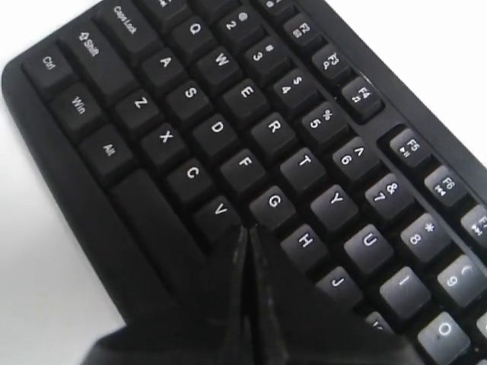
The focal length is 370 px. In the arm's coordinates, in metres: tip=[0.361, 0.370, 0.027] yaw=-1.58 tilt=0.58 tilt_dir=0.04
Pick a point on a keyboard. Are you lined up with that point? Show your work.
Keyboard: at (178, 122)
Spot straight below the gripper: (247, 270)
Gap right in the image ≈ -0.029 m
Gap up in the image ≈ 0.058 m
Image right, in the arm's axes = (cos(yaw), sin(yaw)) = (cos(-1.58), sin(-1.58)) = (-0.009, -1.000)
Image up, in the arm's axes = (-sin(yaw), cos(yaw)) = (1.000, -0.009)
Move = gap right × image right + gap up × image up = -0.029 × (-0.009, -1.000) + 0.058 × (1.000, -0.009) = (0.058, 0.028) m
Goal = tip + move = (0.361, 0.370) + (0.058, 0.028) = (0.419, 0.398) m
Length of the move = √(0.058² + 0.028²) = 0.064 m
Lined up (within 0.02 m)? 0.064 ≥ 0.02, so no
